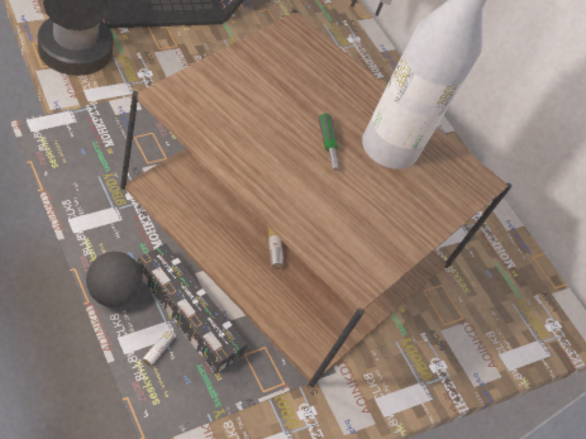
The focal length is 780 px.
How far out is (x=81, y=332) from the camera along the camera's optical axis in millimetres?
1764

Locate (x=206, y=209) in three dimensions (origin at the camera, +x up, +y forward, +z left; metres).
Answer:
(0.015, 1.139, 0.126)

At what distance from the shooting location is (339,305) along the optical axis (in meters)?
1.10

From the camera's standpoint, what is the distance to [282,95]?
104.0cm

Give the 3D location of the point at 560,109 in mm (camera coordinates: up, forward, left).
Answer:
(165, 1212, -396)

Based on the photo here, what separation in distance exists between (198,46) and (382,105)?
50.1 centimetres

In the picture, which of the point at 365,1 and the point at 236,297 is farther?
the point at 365,1

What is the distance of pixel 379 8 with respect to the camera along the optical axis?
123.3 centimetres

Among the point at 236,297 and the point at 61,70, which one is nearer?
the point at 236,297

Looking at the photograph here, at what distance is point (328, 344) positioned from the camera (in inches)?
41.79

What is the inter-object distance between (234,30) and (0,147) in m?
0.92

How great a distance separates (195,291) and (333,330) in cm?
19.9

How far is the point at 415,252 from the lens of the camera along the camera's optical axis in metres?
0.94

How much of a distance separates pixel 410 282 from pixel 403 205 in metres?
0.21

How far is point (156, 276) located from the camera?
3.340ft

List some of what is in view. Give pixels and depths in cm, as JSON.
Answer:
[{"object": "bottle", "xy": [433, 67], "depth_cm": 87.7}, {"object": "box", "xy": [191, 308], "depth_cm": 100.5}, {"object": "screwdriver", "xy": [329, 138], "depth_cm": 99.1}]

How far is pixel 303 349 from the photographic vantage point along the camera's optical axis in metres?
1.05

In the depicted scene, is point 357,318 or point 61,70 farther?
point 61,70
